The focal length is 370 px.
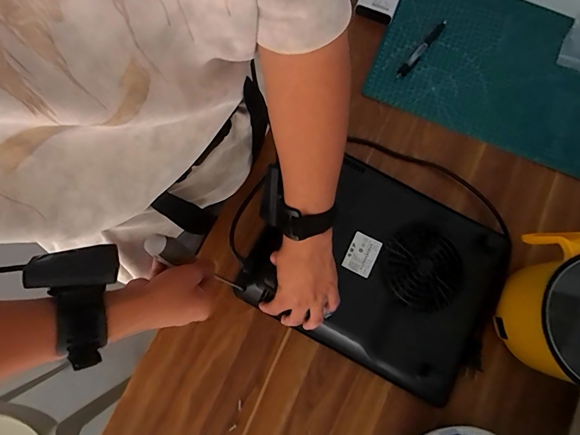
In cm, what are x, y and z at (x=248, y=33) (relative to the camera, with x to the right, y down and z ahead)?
(-3.1, -13.5, 26.9)

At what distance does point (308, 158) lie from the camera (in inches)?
12.20

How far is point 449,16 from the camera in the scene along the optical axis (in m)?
0.67

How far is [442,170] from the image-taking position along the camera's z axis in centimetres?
60.4

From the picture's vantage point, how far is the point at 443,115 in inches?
24.76

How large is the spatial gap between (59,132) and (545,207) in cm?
68.4

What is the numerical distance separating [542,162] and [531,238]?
6.45 inches

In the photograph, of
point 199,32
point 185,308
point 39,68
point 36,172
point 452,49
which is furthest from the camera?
point 452,49

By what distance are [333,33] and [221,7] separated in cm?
7.7

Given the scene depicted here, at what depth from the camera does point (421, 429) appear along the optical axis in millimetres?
521

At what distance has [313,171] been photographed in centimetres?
31.7

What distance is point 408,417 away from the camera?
52.2 cm

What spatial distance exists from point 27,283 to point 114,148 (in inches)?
5.46

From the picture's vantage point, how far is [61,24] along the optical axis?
0.621ft

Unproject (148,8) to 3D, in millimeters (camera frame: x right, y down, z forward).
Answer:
(-87, -129, 227)

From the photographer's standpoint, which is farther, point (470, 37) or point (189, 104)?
point (470, 37)

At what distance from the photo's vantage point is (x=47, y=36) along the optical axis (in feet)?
0.61

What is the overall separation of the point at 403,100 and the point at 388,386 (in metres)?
0.46

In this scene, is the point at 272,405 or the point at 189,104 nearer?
the point at 189,104

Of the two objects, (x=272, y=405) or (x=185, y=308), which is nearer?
(x=185, y=308)

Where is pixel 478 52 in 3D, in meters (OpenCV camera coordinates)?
(0.340, -0.297, 0.662)

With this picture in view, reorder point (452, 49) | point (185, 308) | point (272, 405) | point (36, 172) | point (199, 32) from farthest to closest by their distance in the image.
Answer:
point (452, 49) → point (272, 405) → point (185, 308) → point (199, 32) → point (36, 172)

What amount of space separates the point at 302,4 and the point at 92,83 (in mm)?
136
